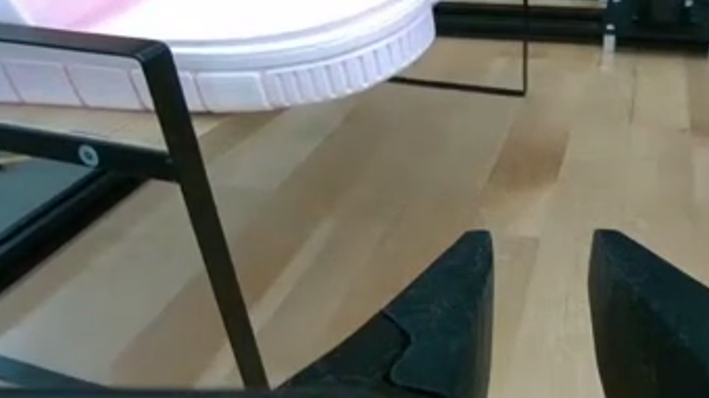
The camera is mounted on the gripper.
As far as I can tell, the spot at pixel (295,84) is 22.5 centimetres from the camera.
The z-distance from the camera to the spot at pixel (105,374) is 36.1 centimetres.
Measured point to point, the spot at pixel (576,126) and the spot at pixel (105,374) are 36.8 centimetres apart.
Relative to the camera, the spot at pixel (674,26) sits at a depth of 64.1 centimetres.
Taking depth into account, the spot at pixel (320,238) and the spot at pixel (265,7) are 21.9 centimetres apart.
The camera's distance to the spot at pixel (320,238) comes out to 43.8 centimetres.
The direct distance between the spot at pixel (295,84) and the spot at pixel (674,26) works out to 56.0 centimetres.
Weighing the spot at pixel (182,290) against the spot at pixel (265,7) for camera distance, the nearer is the spot at pixel (265,7).
